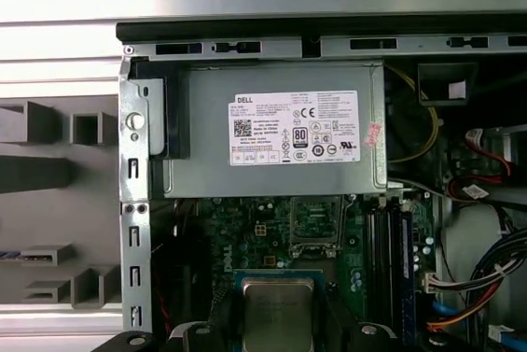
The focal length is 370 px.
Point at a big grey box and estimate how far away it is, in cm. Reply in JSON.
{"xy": [206, 174], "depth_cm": 22.0}
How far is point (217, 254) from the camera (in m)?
0.360
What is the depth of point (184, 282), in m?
0.218
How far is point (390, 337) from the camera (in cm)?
10.8
